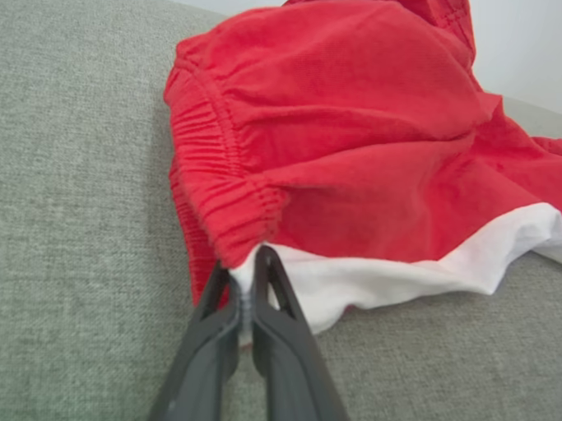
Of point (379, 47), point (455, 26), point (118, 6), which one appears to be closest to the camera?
point (379, 47)

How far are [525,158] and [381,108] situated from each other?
140 mm

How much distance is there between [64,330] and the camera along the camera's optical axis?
3.70 inches

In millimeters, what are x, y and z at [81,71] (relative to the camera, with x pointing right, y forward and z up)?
(-88, 167, 61)

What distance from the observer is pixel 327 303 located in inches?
4.63

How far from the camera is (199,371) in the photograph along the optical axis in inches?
2.52

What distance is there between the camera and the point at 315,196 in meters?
0.118

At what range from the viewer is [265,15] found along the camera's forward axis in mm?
138

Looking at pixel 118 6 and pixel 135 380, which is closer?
pixel 135 380

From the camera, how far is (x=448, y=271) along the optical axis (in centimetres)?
16.0

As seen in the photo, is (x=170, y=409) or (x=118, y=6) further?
(x=118, y=6)

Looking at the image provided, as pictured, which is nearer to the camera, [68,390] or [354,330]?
[68,390]

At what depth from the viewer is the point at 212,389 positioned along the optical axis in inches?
2.49

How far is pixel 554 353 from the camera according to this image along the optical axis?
167mm

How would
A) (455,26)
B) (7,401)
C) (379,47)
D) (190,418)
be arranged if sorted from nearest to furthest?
(190,418) < (7,401) < (379,47) < (455,26)

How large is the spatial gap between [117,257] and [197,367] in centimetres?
6.0

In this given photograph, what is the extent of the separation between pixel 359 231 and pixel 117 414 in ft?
0.284

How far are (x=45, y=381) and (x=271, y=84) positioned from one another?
10.3 centimetres

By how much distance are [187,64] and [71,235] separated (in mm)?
68

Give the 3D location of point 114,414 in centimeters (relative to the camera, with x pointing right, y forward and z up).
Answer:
(-3.9, 8.8, -4.8)

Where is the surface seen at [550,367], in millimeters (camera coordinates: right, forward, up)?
(104, 162, -61)

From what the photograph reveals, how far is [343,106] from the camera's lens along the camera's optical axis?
0.138 m

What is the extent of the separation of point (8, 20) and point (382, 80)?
174mm
